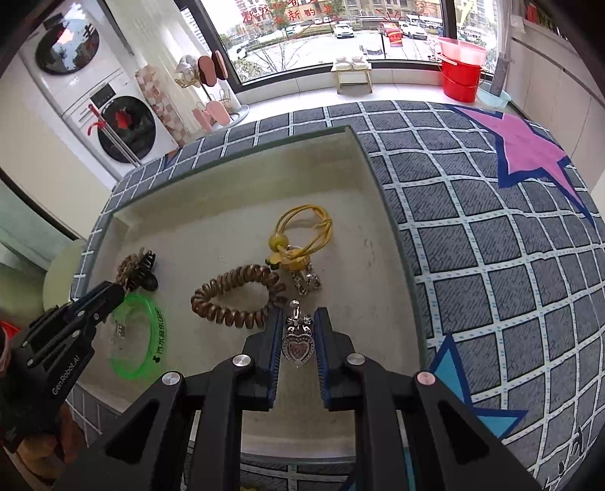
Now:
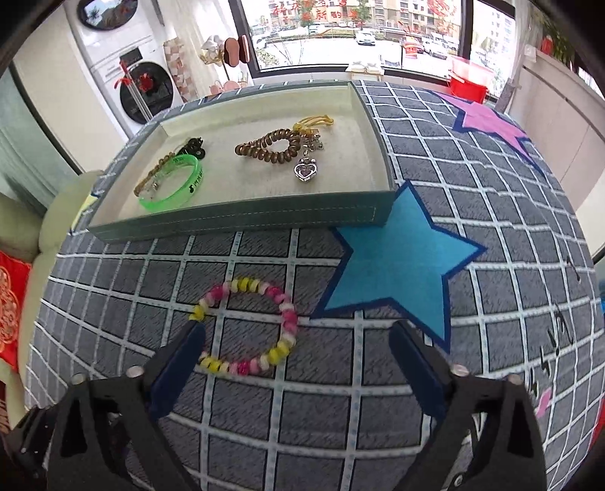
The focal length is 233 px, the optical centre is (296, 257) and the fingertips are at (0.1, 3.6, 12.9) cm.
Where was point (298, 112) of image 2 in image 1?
[279, 188]
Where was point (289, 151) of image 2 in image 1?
[270, 300]
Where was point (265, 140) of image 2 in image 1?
[232, 278]
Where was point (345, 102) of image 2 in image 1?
[347, 163]
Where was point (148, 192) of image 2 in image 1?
[115, 345]
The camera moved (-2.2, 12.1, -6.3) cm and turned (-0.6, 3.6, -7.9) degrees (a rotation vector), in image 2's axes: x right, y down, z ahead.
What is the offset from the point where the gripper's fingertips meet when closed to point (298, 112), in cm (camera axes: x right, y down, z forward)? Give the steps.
In image 1: (279, 188)
Lens distortion: too large to triangulate
Depth ≈ 24.9 cm
Right of the camera ≈ 0.2 cm
Down from the camera ≈ -18.1 cm
Offset = (right, down, depth) - fingertips = (0.2, -18.1, 24.9) - (0.1, 3.6, 12.9) = (0.1, -21.7, 12.0) cm
Between the fingers? no
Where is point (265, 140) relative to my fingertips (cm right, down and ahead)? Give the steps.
In image 1: (232, 278)
Lens distortion: too large to triangulate
Depth ≈ 20.5 cm
Right of the camera ≈ -3.0 cm
Down from the camera ≈ -11.4 cm
Offset = (right, down, depth) - fingertips = (-3.0, -11.4, 20.5) - (0.1, 3.6, 12.9) = (-3.1, -15.0, 7.6) cm
Between the fingers? no
